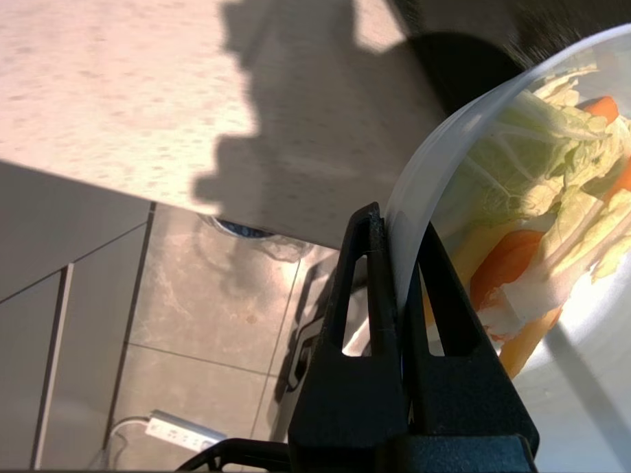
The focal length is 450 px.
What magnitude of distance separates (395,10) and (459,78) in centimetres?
5.3

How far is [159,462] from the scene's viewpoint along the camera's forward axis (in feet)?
4.197

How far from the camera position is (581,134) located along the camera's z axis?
115 millimetres

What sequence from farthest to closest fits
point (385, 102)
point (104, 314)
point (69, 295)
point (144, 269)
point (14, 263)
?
point (144, 269)
point (104, 314)
point (69, 295)
point (14, 263)
point (385, 102)

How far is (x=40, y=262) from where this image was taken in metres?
0.621

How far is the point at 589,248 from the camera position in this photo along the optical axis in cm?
11.9

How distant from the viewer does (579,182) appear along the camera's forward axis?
11.8 cm

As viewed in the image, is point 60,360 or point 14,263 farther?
point 60,360

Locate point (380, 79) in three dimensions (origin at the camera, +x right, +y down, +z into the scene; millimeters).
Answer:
(38, -92, 260)

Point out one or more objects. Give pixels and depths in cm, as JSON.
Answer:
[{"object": "scraps", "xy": [569, 195], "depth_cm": 12.0}]

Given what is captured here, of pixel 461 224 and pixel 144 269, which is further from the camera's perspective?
pixel 144 269

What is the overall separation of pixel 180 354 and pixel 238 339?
0.157m

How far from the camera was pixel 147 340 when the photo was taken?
1189mm

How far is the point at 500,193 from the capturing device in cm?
12.1

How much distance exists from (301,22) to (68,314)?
2.223 ft

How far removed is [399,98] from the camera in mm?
262

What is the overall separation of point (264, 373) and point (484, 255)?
1162mm

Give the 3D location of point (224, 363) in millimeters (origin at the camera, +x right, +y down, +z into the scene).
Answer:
(-239, 339, 1208)
